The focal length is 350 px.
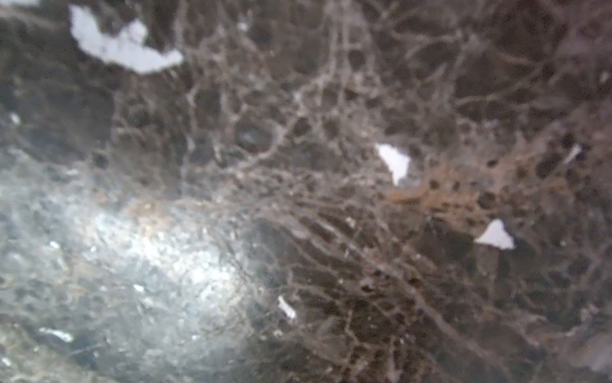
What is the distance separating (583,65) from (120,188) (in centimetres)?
9.8

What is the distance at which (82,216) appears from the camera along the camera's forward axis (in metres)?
0.083

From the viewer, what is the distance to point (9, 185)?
3.28 inches

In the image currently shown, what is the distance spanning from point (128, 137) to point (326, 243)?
4.7cm

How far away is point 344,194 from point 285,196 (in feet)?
0.042

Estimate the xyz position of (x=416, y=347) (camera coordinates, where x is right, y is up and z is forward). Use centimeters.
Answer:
(2.7, -3.6, 8.0)

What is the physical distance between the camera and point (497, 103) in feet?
0.232

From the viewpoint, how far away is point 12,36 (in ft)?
0.257

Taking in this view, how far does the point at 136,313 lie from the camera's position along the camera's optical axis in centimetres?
8.6

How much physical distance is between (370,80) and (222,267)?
0.050m

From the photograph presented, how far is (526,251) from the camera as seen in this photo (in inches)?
2.93

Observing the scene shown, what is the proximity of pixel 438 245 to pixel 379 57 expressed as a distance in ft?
0.128

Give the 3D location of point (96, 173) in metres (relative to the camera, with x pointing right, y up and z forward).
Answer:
(-0.045, 0.003, 0.081)

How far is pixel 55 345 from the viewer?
89mm

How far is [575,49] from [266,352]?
0.091 metres

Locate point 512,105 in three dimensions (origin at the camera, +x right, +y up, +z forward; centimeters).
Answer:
(4.2, 1.6, 7.1)

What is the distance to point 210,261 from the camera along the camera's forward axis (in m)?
0.082

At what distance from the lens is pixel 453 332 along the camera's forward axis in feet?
0.258
